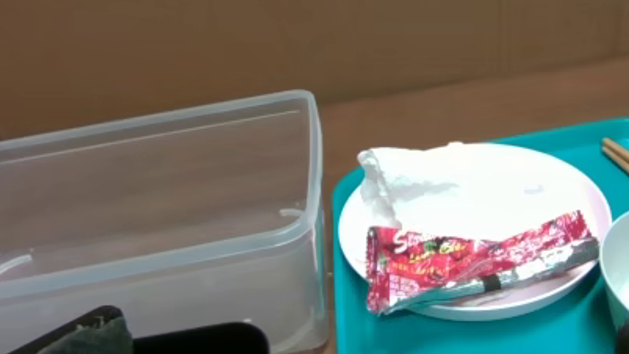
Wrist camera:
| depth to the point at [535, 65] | 0.58 meters. |
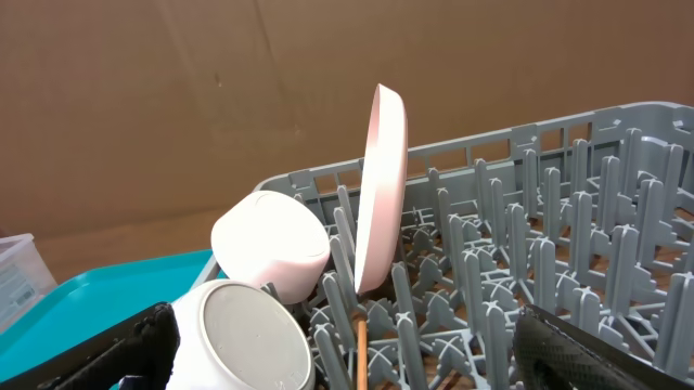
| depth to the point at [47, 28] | 0.57 meters. |
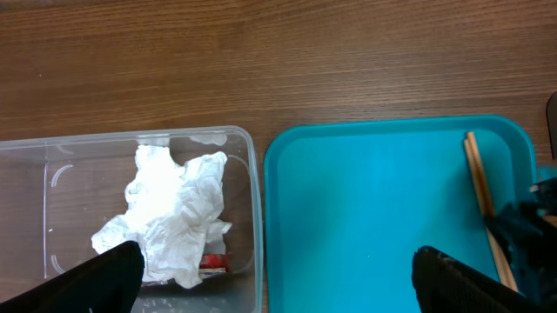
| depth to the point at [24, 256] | 0.37 meters. |
